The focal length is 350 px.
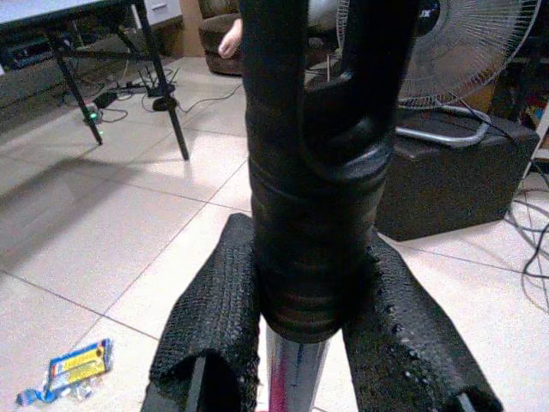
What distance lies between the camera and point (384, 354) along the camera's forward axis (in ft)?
0.201

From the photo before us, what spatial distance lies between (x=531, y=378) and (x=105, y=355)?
970 mm

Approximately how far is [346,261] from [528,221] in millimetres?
1303

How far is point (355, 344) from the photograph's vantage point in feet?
0.247

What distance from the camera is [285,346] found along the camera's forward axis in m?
0.092

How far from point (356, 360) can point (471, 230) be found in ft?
3.847

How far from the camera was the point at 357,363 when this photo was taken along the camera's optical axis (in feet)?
0.243

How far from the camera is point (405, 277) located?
0.230ft

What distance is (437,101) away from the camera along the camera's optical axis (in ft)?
3.327

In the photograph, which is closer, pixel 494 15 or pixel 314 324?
pixel 314 324

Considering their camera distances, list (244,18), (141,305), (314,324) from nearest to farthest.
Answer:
1. (244,18)
2. (314,324)
3. (141,305)

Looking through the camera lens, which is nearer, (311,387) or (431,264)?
(311,387)

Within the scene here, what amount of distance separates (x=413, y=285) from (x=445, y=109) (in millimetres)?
1137

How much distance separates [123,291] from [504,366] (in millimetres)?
993

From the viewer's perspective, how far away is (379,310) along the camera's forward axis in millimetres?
65

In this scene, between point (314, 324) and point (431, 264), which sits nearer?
point (314, 324)

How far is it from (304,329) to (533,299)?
1059mm

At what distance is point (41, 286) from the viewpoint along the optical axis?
3.482ft

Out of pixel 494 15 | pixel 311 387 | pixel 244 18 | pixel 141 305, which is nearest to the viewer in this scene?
pixel 244 18

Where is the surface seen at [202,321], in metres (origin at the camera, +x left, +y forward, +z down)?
(0.012, 0.059, 0.021)

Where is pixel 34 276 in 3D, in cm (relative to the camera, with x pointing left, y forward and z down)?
(76.1, 109.7, 24.4)

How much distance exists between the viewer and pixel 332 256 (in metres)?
0.064

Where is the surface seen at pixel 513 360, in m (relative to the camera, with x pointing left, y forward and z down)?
(-0.534, 0.771, 0.359)
